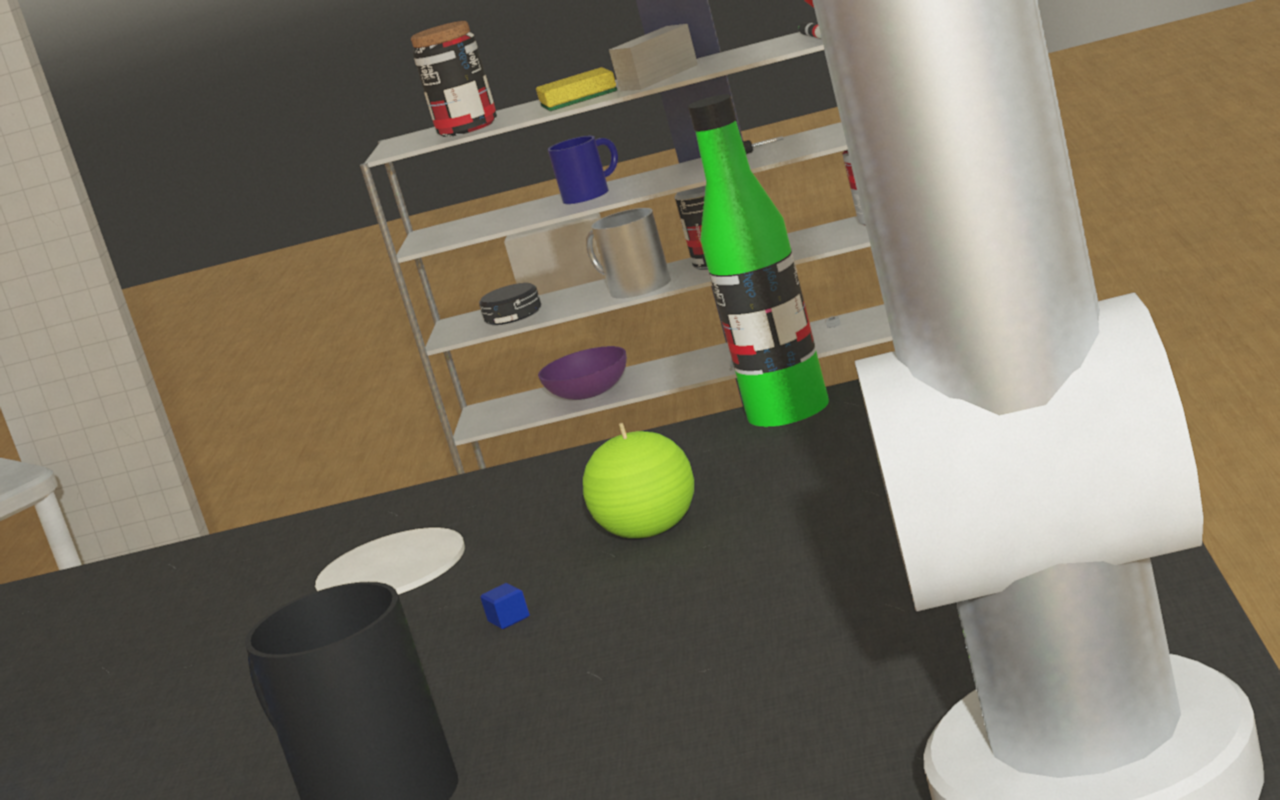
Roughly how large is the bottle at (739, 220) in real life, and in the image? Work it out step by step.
Physical size ~ 23.5 cm
Edges: (709, 97), (790, 422)
Size in pixels = sqrt((790 - 709)**2 + (422 - 97)**2) = 335 px
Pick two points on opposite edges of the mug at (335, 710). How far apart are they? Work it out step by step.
Physical size ~ 7.8 cm
Edges: (276, 730), (426, 680)
Size in pixels = sqrt((426 - 276)**2 + (730 - 680)**2) = 158 px
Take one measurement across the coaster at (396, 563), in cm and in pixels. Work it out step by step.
Physical size ~ 10.3 cm
Edges: (317, 590), (463, 541)
Size in pixels = sqrt((463 - 317)**2 + (590 - 541)**2) = 154 px
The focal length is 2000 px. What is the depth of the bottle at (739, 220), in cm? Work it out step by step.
Distance = focal length * physical size / size in pixels = 2000 * 23.5 / 335 = 140.3 cm
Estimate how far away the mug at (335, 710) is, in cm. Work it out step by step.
Distance = focal length * physical size / size in pixels = 2000 * 7.8 / 158 = 98.7 cm
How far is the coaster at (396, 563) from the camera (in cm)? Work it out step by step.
Distance = focal length * physical size / size in pixels = 2000 * 10.3 / 154 = 133.8 cm
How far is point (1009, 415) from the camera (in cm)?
77.4
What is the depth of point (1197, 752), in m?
0.82
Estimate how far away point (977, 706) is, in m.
0.90
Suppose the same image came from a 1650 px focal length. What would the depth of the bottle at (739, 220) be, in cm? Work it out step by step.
Distance = focal length * physical size / size in pixels = 1650 * 23.5 / 335 = 115.7 cm
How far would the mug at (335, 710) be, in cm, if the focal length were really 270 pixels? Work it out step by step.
Distance = focal length * physical size / size in pixels = 270 * 7.8 / 158 = 13.3 cm
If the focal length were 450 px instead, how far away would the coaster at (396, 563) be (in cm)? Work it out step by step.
Distance = focal length * physical size / size in pixels = 450 * 10.3 / 154 = 30.1 cm
